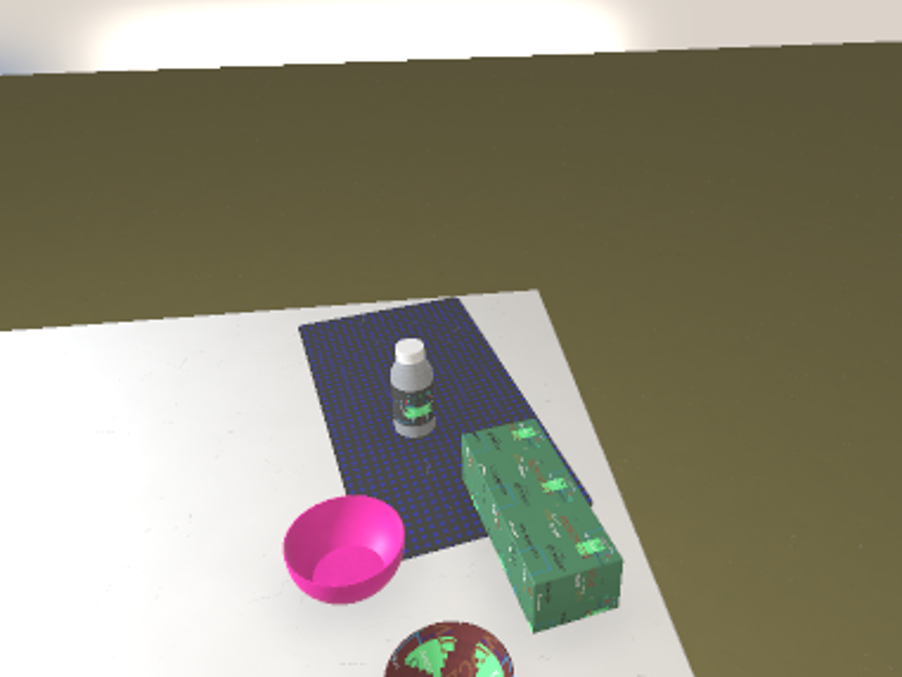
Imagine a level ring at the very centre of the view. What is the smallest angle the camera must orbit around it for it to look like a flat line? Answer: about 33 deg
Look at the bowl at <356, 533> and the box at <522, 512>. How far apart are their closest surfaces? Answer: about 79 millimeters
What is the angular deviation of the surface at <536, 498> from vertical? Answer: about 90 deg
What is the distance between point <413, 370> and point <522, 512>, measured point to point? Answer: about 210 millimeters
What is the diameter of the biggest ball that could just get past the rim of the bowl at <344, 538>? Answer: about 100 millimeters
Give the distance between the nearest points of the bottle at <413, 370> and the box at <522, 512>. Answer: about 83 millimeters
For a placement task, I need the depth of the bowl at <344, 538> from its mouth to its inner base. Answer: about 42 millimeters
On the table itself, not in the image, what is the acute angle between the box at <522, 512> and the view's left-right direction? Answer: about 74 deg
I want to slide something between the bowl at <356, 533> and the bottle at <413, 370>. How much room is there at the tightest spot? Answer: about 139 millimeters
